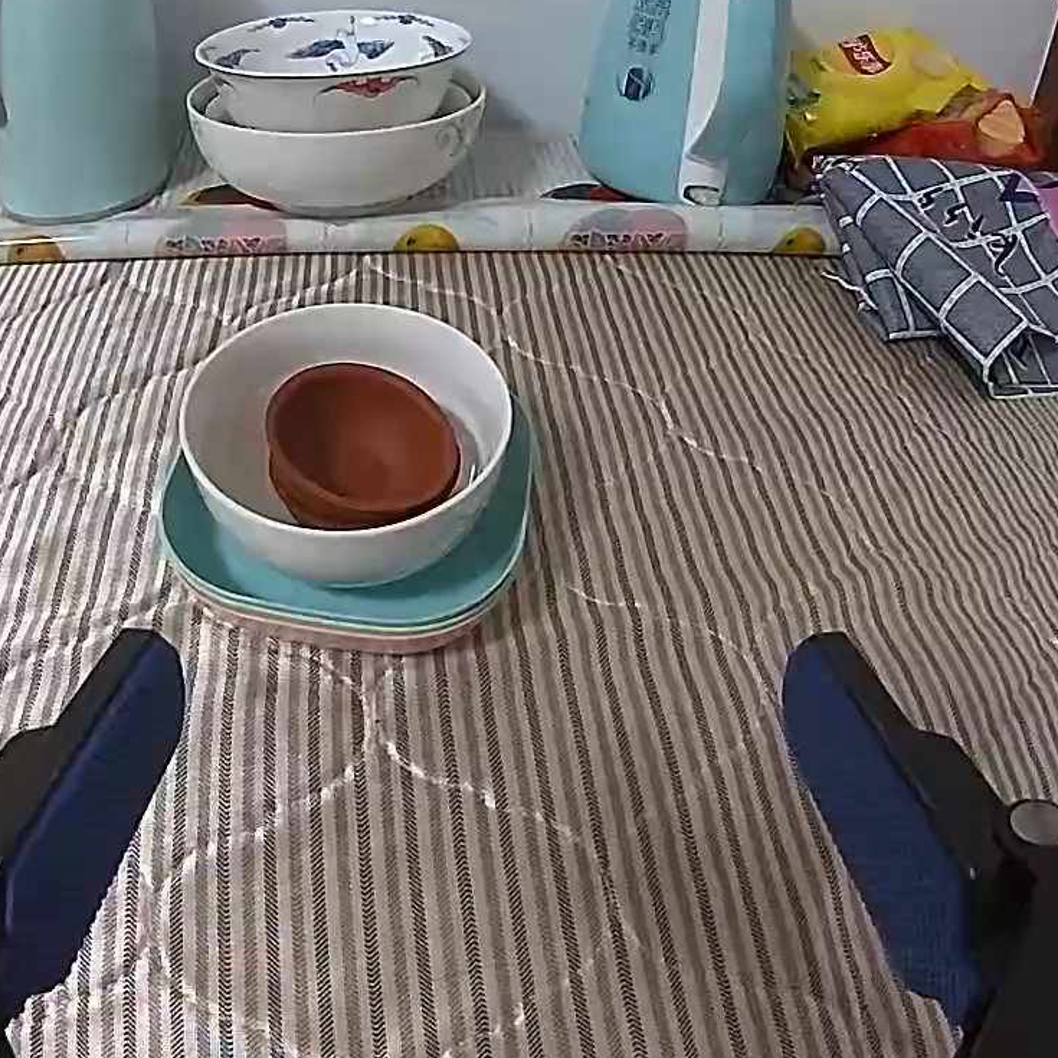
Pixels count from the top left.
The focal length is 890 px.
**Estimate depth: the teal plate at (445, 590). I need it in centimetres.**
31.3 cm

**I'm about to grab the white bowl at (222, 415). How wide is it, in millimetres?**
117 mm

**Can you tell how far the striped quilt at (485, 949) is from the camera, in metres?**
0.244 m

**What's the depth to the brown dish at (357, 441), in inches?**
13.1 in

